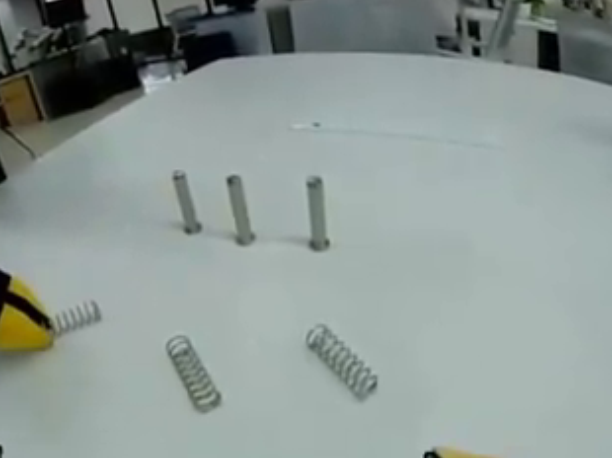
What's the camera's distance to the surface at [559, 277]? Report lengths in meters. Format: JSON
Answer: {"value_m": 0.286}
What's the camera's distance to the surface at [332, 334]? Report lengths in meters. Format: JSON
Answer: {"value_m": 0.244}
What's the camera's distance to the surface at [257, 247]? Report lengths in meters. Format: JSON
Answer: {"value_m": 0.343}
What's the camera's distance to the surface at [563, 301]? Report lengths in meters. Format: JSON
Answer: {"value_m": 0.265}
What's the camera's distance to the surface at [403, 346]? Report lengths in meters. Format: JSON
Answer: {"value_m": 0.245}
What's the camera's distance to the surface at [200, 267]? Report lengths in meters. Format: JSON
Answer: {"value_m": 0.326}
